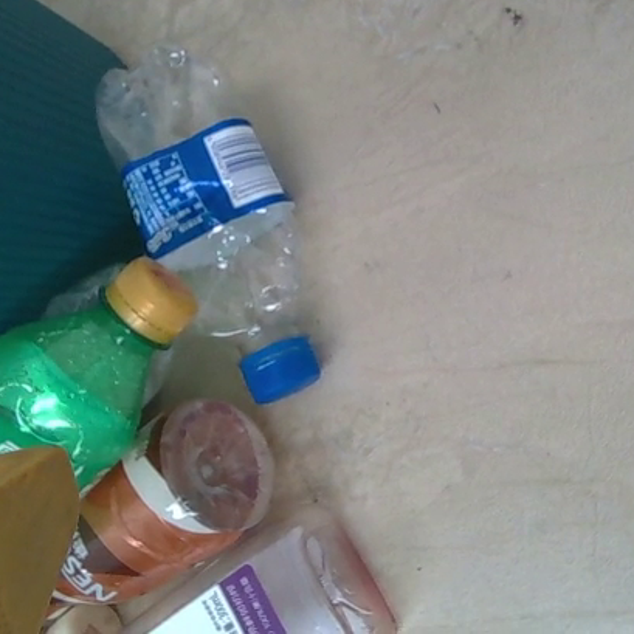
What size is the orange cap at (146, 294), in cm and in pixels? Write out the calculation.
Actual size ≈ 2.9 cm
Endpoints: (122, 270), (181, 329)
Apparent size = √((181 - 122)² + (329 - 270)²) = 83 px
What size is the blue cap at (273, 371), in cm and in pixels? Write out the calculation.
Actual size ≈ 2.9 cm
Endpoints: (247, 383), (314, 355)
Apparent size = √((314 - 247)² + (383 - 355)²) = 73 px
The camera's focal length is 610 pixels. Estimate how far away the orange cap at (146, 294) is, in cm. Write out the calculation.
Depth = focal length × actual size / apparent size = 610 × 2.9 / 83 = 21.3 cm
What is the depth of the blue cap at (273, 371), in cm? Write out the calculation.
Depth = focal length × actual size / apparent size = 610 × 2.9 / 73 = 24.2 cm
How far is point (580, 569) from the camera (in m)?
0.221
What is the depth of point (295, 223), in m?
0.280
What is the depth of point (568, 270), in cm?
23.3
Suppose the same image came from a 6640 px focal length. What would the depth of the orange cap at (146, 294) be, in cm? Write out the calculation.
Depth = focal length × actual size / apparent size = 6640 × 2.9 / 83 = 232.0 cm
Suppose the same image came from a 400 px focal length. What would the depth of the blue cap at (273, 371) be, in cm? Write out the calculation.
Depth = focal length × actual size / apparent size = 400 × 2.9 / 73 = 15.9 cm
